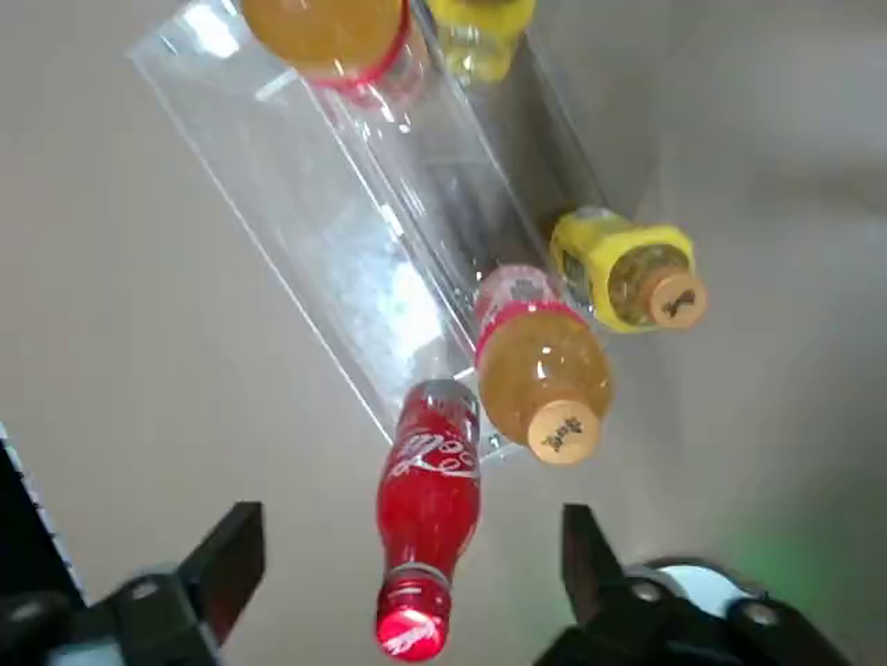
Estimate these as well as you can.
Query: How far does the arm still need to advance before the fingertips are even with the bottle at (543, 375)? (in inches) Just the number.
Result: 3.4
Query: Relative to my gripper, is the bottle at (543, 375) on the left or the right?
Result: right
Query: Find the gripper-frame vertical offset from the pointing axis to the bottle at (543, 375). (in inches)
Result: up by 1.0
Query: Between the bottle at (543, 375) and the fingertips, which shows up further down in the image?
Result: the fingertips
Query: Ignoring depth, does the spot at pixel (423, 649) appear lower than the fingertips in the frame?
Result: yes
